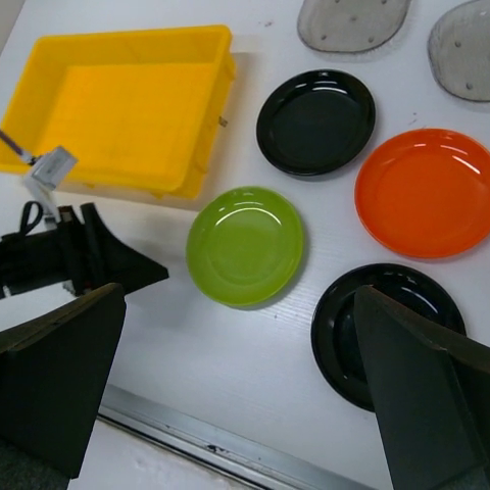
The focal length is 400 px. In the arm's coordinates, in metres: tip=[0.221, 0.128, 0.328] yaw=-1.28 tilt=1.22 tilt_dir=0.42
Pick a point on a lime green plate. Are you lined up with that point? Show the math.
Lime green plate: at (245, 242)
Going straight down, the gripper lands at: (350, 347)
Error right in the picture ≈ -0.118 m
Error up in the picture ≈ 0.128 m
Picture right, in the arm's axes = (cos(yaw), sin(yaw)) = (cos(-1.28), sin(-1.28)) = (0.287, -0.958)
Picture up, in the arm's axes = (-sin(yaw), cos(yaw)) = (0.958, 0.287)
Move = error right · picture right + error up · picture up = -0.118 · (0.287, -0.958) + 0.128 · (0.958, 0.287) = (0.089, 0.150) m
New position = tip + move = (0.221, 0.128) + (0.089, 0.150) = (0.310, 0.278) m
Length of the move = √(0.089² + 0.150²) = 0.174 m
Lined up (within 0.02 m)? 0.174 ≥ 0.02, so no
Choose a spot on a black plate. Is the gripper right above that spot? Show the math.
Black plate: at (317, 119)
Going straight down, the gripper lands at: (350, 347)
Error right in the picture ≈ -0.019 m
Error up in the picture ≈ 0.281 m
Picture right, in the arm's axes = (cos(yaw), sin(yaw)) = (cos(-1.28), sin(-1.28)) = (0.287, -0.958)
Picture up, in the arm's axes = (-sin(yaw), cos(yaw)) = (0.958, 0.287)
Move = error right · picture right + error up · picture up = -0.019 · (0.287, -0.958) + 0.281 · (0.958, 0.287) = (0.264, 0.099) m
New position = tip + move = (0.221, 0.128) + (0.264, 0.099) = (0.485, 0.227) m
Length of the move = √(0.264² + 0.099²) = 0.282 m
Lined up (within 0.02 m)? 0.282 ≥ 0.02, so no
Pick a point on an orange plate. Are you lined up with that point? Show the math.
Orange plate: at (431, 186)
Going straight down, the gripper lands at: (350, 347)
Error right in the picture ≈ 0.101 m
Error up in the picture ≈ 0.171 m
Picture right, in the arm's axes = (cos(yaw), sin(yaw)) = (cos(-1.28), sin(-1.28)) = (0.287, -0.958)
Picture up, in the arm's axes = (-sin(yaw), cos(yaw)) = (0.958, 0.287)
Move = error right · picture right + error up · picture up = 0.101 · (0.287, -0.958) + 0.171 · (0.958, 0.287) = (0.193, -0.048) m
New position = tip + move = (0.221, 0.128) + (0.193, -0.048) = (0.414, 0.080) m
Length of the move = √(0.193² + (-0.048)²) = 0.199 m
Lined up (within 0.02 m)? 0.199 ≥ 0.02, so no
